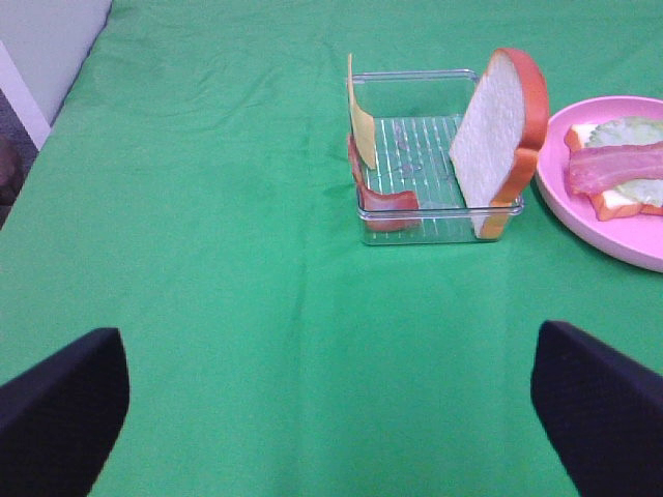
The spot at (214, 122) — depth?
A) 919 millimeters B) 556 millimeters
B
Give me the direct distance from the spot at (46, 27) to the spot at (589, 239).
A) 417 millimeters B) 211 millimeters C) 585 millimeters D) 297 millimeters
C
Depth of the spot at (46, 27) from the viewer?
A) 806 millimeters B) 557 millimeters
B
is the spot at (646, 301) further away than 300 millimeters from cam
A) No B) Yes
B
